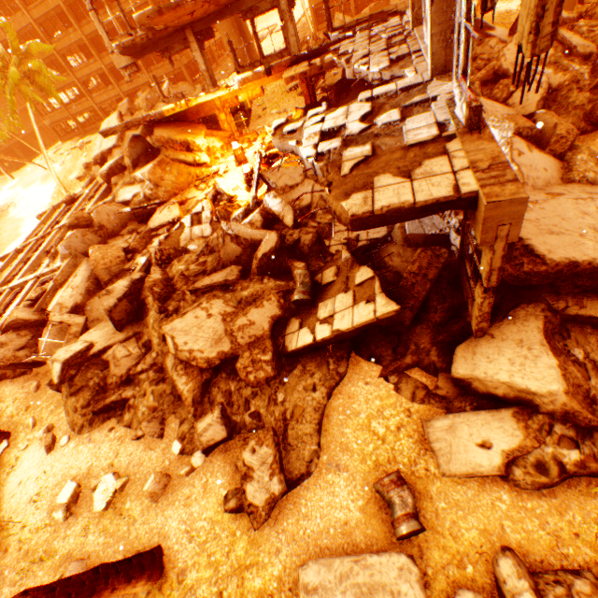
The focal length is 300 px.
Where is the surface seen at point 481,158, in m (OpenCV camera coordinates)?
(2.58, -1.98, 4.21)

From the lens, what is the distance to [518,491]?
4973mm

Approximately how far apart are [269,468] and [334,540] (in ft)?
5.31

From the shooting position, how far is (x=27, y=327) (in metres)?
13.2

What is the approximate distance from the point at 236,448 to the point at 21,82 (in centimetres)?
3924

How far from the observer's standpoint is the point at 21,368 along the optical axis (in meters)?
10.8

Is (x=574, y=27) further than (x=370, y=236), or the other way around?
(x=574, y=27)

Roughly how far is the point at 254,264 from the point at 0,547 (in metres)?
9.32

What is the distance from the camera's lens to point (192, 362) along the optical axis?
24.2 ft

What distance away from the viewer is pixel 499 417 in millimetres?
5336

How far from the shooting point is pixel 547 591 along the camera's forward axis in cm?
402

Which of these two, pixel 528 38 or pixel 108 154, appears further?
pixel 108 154

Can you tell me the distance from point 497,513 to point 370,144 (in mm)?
6658

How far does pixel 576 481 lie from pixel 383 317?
4.10m

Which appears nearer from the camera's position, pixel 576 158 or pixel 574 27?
pixel 576 158

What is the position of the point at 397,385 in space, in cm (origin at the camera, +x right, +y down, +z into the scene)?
(220, 193, 668)

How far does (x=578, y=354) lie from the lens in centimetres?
543

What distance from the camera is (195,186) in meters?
16.3

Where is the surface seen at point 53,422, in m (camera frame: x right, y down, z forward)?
(-7.89, 3.98, 9.62)

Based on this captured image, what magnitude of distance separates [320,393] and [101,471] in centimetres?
566

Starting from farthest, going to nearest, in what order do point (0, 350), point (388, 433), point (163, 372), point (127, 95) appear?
1. point (127, 95)
2. point (0, 350)
3. point (163, 372)
4. point (388, 433)

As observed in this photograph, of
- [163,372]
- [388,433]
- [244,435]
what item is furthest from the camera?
[163,372]

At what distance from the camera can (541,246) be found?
5.37 metres
